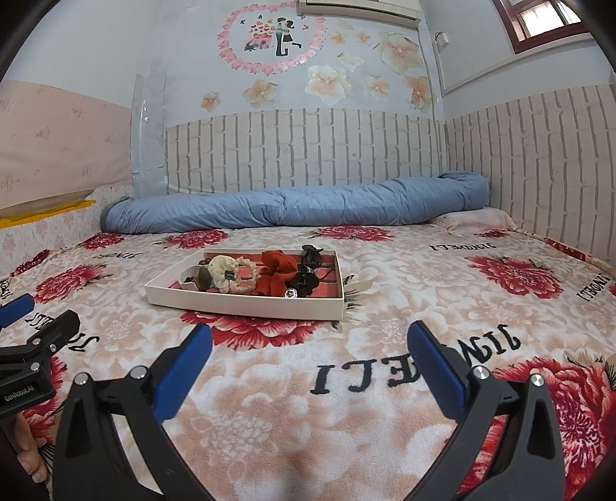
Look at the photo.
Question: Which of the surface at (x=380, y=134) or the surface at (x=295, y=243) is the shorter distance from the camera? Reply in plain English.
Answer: Closer: the surface at (x=295, y=243)

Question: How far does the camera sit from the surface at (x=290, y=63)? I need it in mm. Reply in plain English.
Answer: 1110mm.

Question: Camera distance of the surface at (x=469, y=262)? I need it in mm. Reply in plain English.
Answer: 504mm or so.

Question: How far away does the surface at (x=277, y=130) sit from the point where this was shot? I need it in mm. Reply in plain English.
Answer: The camera is 1242mm from the surface at (x=277, y=130).

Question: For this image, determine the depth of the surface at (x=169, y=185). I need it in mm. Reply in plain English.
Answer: Maybe 1295mm.

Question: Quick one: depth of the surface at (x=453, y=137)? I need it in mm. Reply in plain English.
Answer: Approximately 1174mm.

